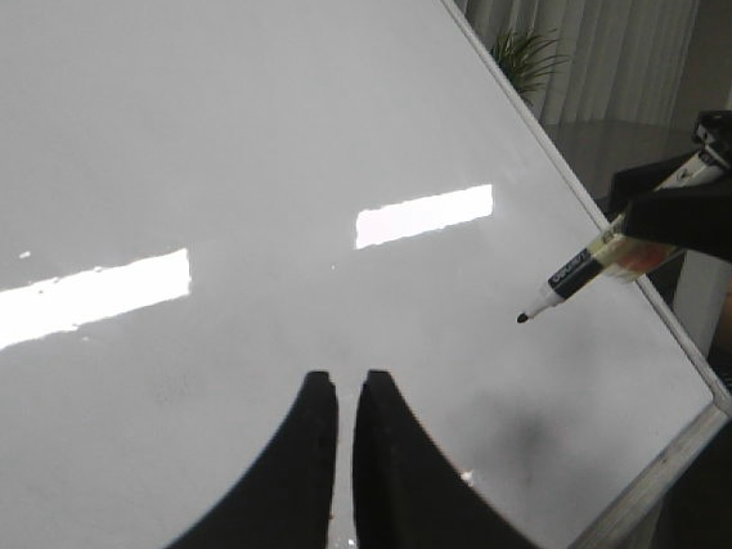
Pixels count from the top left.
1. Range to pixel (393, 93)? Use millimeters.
~491 millimeters
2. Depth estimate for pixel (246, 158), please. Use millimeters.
~370 millimeters
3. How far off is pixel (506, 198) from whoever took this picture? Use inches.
~20.3 inches
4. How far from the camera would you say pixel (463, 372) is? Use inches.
~15.6 inches
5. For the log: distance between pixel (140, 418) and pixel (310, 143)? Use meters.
~0.210 meters
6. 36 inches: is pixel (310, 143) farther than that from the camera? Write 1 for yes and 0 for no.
0
